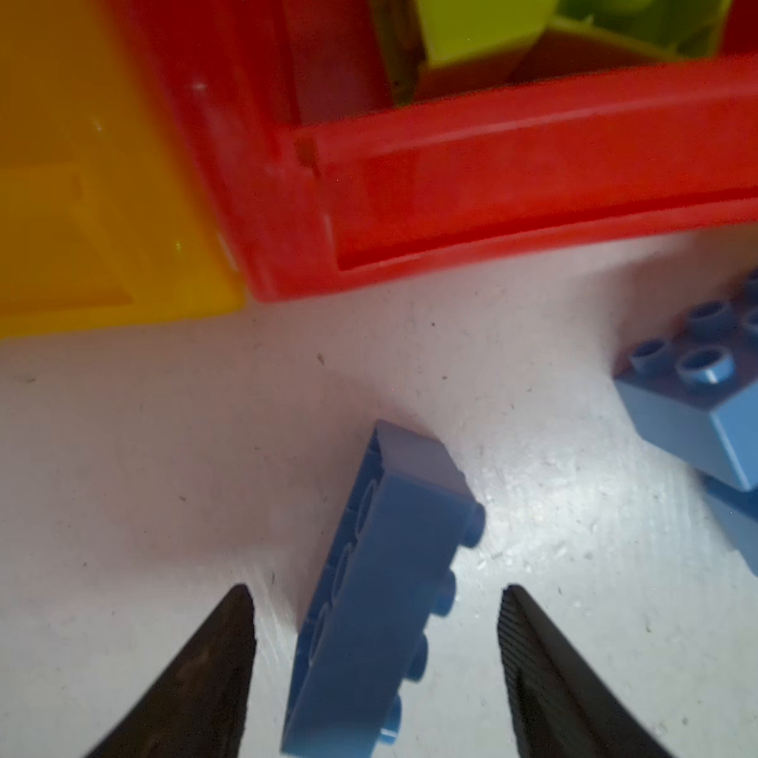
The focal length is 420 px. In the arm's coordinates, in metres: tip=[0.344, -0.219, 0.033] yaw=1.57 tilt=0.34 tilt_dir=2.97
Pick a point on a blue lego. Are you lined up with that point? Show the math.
Blue lego: pixel (414, 514)
Spot straight below the gripper: (374, 617)
Gap right in the image ~ 0.007 m
Gap up in the image ~ 0.026 m
Image right, in the arm's axes = (cos(yaw), sin(yaw)) = (cos(1.57), sin(1.57)) = (0.001, 1.000)
Image up, in the arm's axes = (-sin(yaw), cos(yaw)) = (-1.000, 0.001)
Move = gap right * image right + gap up * image up = 0.007 * (0.001, 1.000) + 0.026 * (-1.000, 0.001) = (-0.026, 0.007) m
Goal = tip + move = (0.344, -0.219) + (-0.026, 0.007) = (0.318, -0.212) m
Length of the move = sqrt((-0.026)**2 + 0.007**2) = 0.027 m
Lined up (within 0.02 m)? 0.027 >= 0.02, so no
